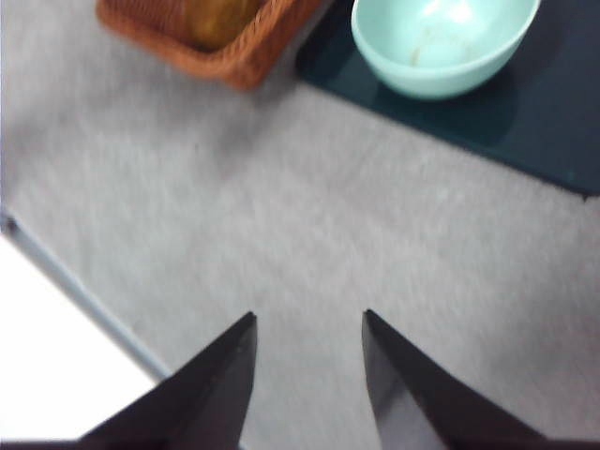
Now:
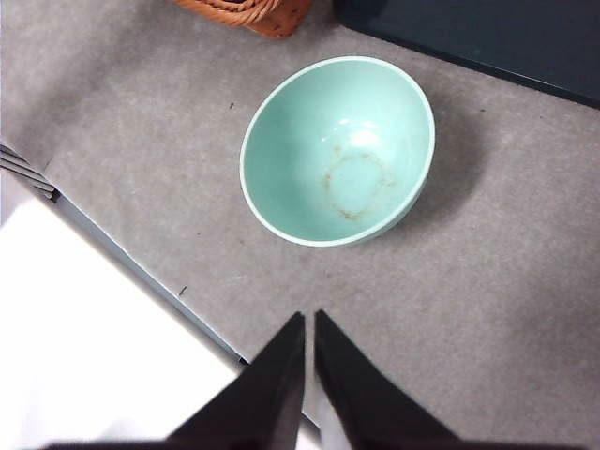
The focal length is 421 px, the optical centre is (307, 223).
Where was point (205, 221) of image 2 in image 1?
[163, 258]
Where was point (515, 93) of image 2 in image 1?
[454, 152]
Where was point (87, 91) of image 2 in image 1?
[55, 124]
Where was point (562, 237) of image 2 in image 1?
[492, 285]
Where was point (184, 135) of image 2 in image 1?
[148, 172]
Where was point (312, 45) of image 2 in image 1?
[275, 96]
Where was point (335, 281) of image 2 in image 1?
[286, 321]
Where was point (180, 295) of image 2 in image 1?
[132, 329]
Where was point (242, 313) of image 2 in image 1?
[194, 351]
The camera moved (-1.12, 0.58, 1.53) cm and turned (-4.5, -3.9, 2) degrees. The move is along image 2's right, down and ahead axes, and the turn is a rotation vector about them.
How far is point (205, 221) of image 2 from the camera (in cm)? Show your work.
In image 1: (163, 258)
Lens distortion: small
Without the rotation = (163, 258) rotated by (4.5, 3.9, -2) degrees = (196, 229)
Parallax in x = 196 - 205 = -9 px, too small to triangulate
Estimated depth ≈ 33.5 cm
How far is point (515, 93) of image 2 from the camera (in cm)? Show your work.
In image 1: (454, 152)
Lens distortion: small
Without the rotation = (454, 152) rotated by (4.5, 3.9, -2) degrees = (487, 109)
Parallax in x = 487 - 515 = -28 px
Pixels from centre = 487 - 307 = 180 px
Depth = (focal length · move right - pixels from centre · move ahead) / parallax = (421 · (-1.12) - 180 · 1.53) / (-28) = (-471.52 - 275.4) / (-28) = -746.92 / (-28) = 26.7 cm
